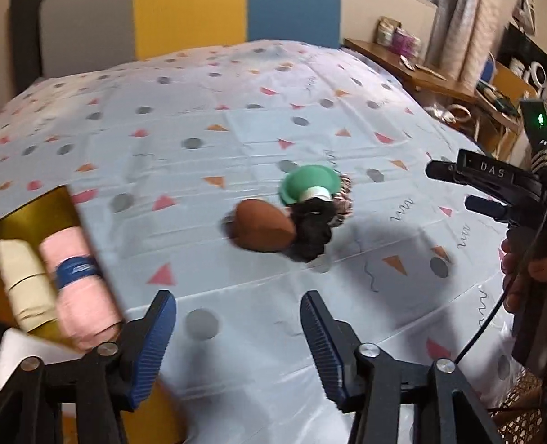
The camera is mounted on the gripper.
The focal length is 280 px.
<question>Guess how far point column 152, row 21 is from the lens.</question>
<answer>67.3 cm</answer>
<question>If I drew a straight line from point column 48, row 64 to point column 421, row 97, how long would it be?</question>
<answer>147.1 cm</answer>
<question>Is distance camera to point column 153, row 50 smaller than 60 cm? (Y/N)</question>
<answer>N</answer>
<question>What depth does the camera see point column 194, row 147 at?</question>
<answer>38.5 cm</answer>
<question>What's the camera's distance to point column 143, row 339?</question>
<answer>7.7 cm</answer>
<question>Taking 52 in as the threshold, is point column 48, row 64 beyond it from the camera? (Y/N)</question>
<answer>N</answer>
